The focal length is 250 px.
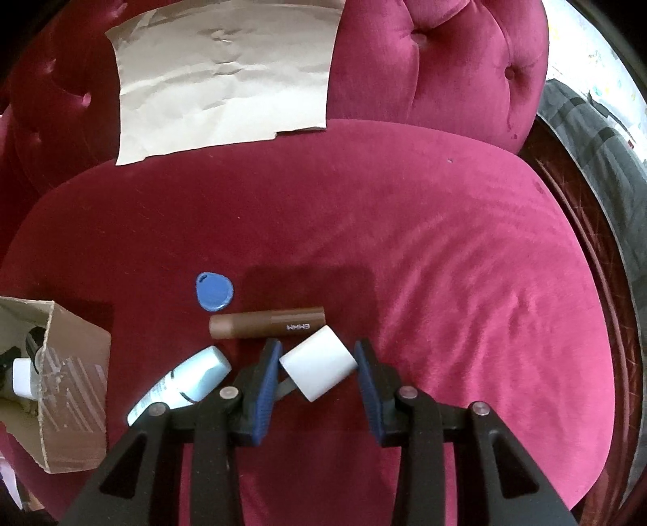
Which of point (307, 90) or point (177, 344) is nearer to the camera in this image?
point (177, 344)

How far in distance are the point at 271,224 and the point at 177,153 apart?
19.2 cm

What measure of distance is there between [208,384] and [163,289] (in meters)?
0.090

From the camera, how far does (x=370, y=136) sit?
0.868 ft

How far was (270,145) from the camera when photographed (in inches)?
9.80

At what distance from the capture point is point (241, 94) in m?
0.249

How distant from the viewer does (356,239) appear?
0.629 ft

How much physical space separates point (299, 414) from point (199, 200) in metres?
0.203

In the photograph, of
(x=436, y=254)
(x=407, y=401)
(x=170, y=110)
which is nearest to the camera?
(x=407, y=401)

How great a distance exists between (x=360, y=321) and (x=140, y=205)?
0.251 m

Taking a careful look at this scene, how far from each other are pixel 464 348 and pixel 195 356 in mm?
186

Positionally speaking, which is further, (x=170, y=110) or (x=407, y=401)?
(x=170, y=110)

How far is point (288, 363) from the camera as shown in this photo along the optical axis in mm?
117

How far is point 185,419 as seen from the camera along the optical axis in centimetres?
6.4

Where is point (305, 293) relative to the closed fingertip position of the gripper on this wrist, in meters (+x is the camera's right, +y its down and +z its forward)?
(-0.011, -0.027, 0.042)

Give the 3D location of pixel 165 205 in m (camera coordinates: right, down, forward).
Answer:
(-0.156, -0.075, 0.209)

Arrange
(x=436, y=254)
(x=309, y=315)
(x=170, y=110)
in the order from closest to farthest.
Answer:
(x=309, y=315) → (x=436, y=254) → (x=170, y=110)

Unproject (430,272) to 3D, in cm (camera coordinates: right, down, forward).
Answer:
(8.7, -0.6, 18.2)

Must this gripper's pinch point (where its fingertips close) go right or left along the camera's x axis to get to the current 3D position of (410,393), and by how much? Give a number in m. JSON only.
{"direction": "right", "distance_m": 0.029}

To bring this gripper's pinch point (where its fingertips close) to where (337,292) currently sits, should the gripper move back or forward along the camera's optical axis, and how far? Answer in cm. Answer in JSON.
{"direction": "forward", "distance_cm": 4.3}

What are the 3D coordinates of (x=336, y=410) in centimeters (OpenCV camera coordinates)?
(1.0, 8.1, 14.0)

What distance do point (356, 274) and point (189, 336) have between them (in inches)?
5.03

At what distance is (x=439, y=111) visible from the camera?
285mm

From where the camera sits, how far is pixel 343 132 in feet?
0.874

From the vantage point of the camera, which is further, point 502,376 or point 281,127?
point 281,127

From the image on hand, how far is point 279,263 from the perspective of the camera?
18.1 cm

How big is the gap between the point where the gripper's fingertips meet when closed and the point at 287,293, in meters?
0.055
